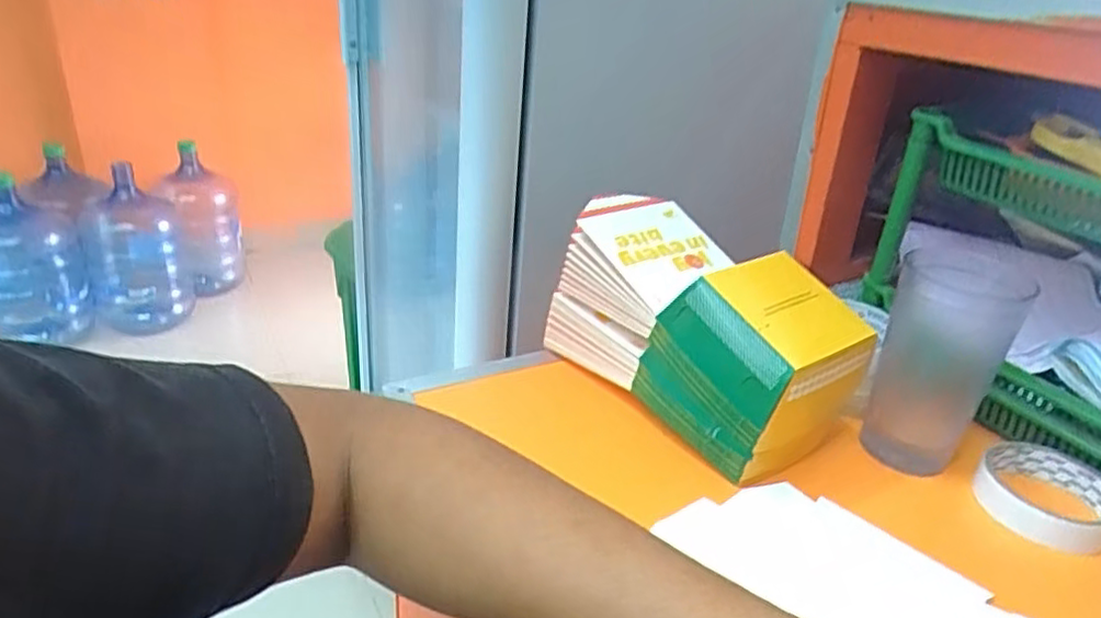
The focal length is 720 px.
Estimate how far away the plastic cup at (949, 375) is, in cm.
52.6
